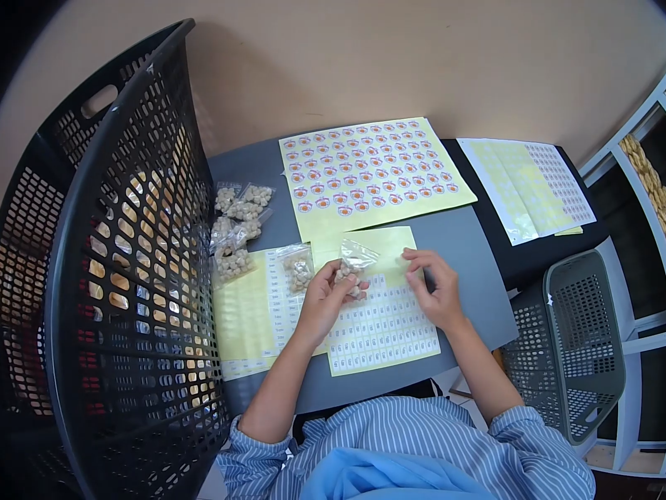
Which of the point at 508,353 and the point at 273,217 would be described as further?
the point at 508,353

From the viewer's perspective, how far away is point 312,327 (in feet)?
0.96

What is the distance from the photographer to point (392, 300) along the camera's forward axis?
0.37 m

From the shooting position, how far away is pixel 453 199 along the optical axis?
1.400ft

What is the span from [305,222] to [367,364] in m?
0.24

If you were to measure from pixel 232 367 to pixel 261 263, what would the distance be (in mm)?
168

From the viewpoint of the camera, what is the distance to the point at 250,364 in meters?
0.33

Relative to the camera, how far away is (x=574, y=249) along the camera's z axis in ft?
1.64

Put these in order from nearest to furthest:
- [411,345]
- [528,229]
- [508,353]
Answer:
[411,345]
[528,229]
[508,353]

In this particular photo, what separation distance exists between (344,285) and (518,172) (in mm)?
611

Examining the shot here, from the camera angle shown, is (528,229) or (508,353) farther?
(508,353)

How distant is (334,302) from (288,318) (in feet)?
0.31

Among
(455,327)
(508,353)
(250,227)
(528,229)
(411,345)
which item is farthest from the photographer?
(508,353)

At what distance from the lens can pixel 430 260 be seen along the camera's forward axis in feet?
1.04

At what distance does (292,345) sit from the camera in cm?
29.2

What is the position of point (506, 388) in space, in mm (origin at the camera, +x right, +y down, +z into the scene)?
(244, 197, 264)

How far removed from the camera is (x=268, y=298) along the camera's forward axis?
0.37 metres

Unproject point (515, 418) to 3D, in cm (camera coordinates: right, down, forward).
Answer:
(23.8, 22.5, 22.0)

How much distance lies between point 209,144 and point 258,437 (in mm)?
509

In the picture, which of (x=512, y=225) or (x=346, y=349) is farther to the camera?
(x=512, y=225)

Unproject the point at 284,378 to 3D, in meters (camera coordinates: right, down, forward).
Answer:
(-0.062, 0.155, 0.281)

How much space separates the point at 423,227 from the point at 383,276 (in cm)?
11.3

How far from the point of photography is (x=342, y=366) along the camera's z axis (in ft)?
1.09
